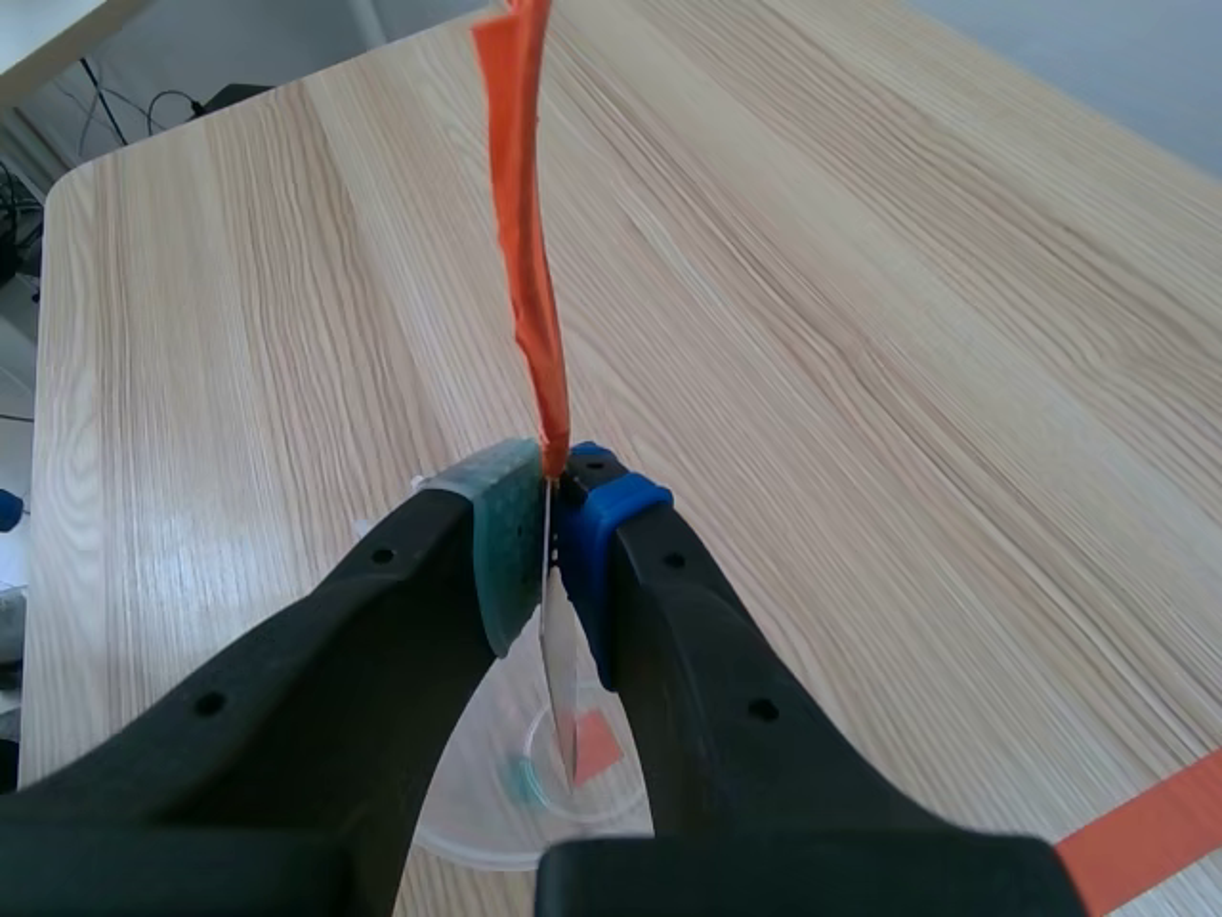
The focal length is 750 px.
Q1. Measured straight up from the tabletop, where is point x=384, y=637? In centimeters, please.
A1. 20 cm

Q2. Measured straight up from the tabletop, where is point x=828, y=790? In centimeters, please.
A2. 21 cm

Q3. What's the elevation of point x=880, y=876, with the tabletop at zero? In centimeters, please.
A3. 22 cm

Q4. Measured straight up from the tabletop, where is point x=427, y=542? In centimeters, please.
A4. 20 cm

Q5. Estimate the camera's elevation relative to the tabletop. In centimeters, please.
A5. 27 cm

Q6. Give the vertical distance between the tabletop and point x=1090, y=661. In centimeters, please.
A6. 0 cm

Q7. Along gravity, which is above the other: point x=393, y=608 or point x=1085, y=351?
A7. point x=393, y=608

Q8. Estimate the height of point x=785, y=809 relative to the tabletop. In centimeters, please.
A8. 21 cm

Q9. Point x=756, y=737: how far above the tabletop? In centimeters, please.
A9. 21 cm

